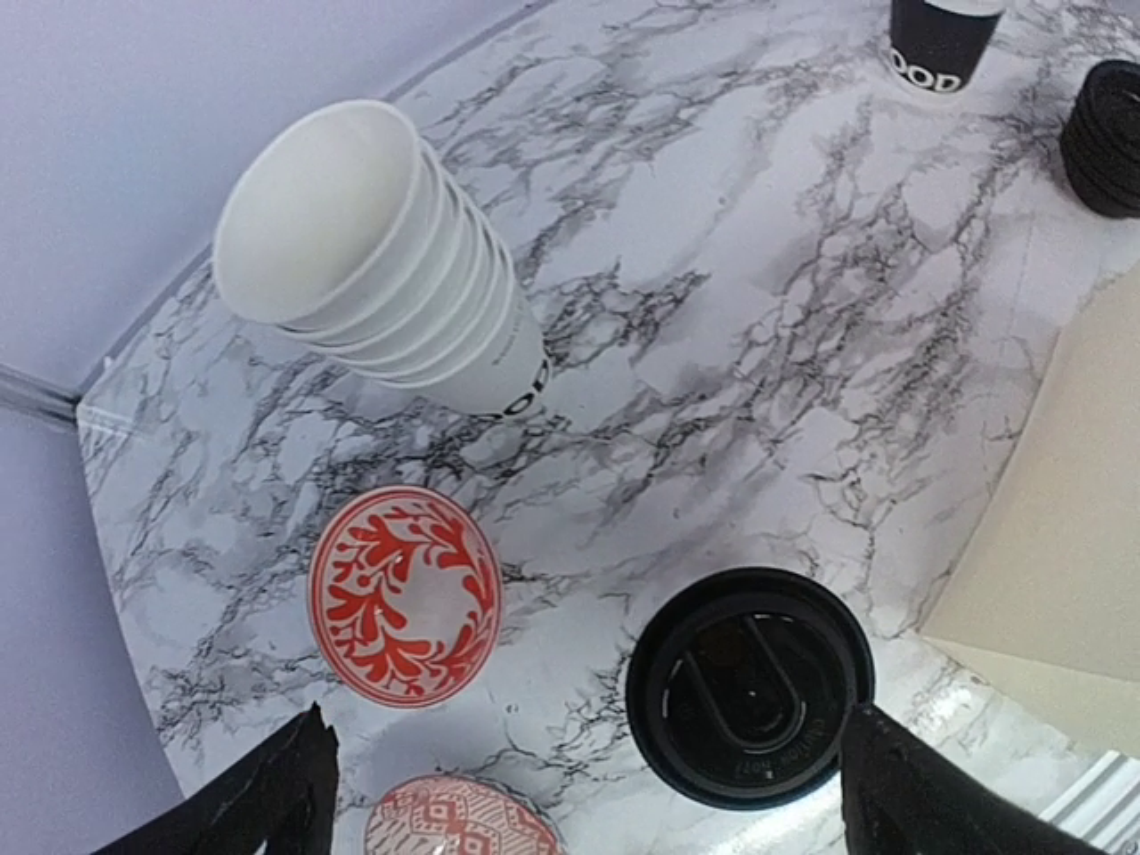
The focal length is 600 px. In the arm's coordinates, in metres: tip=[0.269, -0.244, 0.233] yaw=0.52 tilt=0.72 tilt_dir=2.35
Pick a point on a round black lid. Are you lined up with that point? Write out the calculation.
Round black lid: pixel (750, 668)
Spot straight below the gripper: (655, 674)
Gap right in the image ≈ 0.032 m
Gap up in the image ≈ 0.001 m
Image right, in the arm's axes = (cos(yaw), sin(yaw)) = (cos(0.52), sin(0.52)) = (0.868, 0.497)
Image up, in the arm's axes = (-sin(yaw), cos(yaw)) = (-0.497, 0.868)
Move = gap right · image right + gap up · image up = 0.032 · (0.868, 0.497) + 0.001 · (-0.497, 0.868) = (0.027, 0.017) m
Target = tip + move = (0.269, -0.244) + (0.027, 0.017) = (0.296, -0.227) m
Distance to move = √(0.027² + 0.017²) = 0.032 m
Lined up (within 0.02 m)? 0.032 ≥ 0.02, so no
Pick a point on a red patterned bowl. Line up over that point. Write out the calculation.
Red patterned bowl: pixel (405, 583)
Spot straight below the gripper: (655, 674)
Gap right in the image ≈ -0.154 m
Gap up in the image ≈ 0.034 m
Image right, in the arm's axes = (cos(yaw), sin(yaw)) = (cos(0.52), sin(0.52)) = (0.868, 0.497)
Image up, in the arm's axes = (-sin(yaw), cos(yaw)) = (-0.497, 0.868)
Move = gap right · image right + gap up · image up = -0.154 · (0.868, 0.497) + 0.034 · (-0.497, 0.868) = (-0.151, -0.047) m
Target = tip + move = (0.269, -0.244) + (-0.151, -0.047) = (0.118, -0.291) m
Distance to move = √((-0.151)² + (-0.047)²) = 0.158 m
Lined up before moving (within 0.02 m)? 0.158 ≥ 0.02, so no
